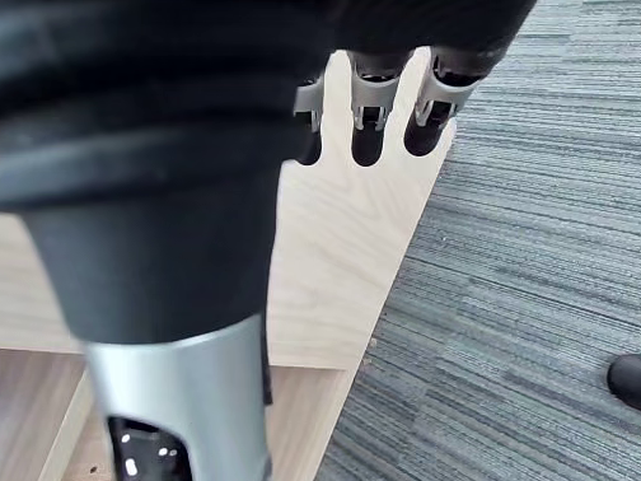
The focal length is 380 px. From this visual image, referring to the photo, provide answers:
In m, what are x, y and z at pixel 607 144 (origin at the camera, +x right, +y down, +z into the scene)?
(0.422, -0.141, 0.585)

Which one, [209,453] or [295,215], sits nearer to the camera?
[209,453]

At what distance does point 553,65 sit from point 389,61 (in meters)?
0.683

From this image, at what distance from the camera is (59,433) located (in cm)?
28.2

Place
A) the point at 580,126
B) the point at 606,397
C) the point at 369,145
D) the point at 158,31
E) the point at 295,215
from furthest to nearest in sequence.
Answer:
the point at 580,126 → the point at 606,397 → the point at 295,215 → the point at 369,145 → the point at 158,31

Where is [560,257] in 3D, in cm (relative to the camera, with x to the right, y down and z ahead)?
(34.6, 2.5, 56.8)

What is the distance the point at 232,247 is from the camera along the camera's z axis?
0.184 feet

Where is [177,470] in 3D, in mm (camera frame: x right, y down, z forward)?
(-23, 36, 58)

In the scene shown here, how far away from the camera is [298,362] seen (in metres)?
0.500

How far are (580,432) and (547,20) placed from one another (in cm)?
65.8

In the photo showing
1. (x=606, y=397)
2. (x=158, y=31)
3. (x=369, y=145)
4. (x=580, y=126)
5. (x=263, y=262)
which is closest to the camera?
(x=158, y=31)

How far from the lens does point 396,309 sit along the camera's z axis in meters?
0.662

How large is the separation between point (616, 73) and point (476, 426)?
0.574 meters

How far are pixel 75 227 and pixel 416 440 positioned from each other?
639 millimetres

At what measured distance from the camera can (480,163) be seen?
2.202 feet

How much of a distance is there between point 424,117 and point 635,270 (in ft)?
1.734

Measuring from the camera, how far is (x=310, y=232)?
42.8 cm

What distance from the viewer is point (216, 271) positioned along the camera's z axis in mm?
55

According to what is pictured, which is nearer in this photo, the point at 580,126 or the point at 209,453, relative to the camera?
the point at 209,453

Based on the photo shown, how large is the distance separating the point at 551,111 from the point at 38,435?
2.568ft

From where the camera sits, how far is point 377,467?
1.950 feet

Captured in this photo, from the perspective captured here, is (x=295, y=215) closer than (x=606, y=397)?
Yes

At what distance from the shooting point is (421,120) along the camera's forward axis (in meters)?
0.162
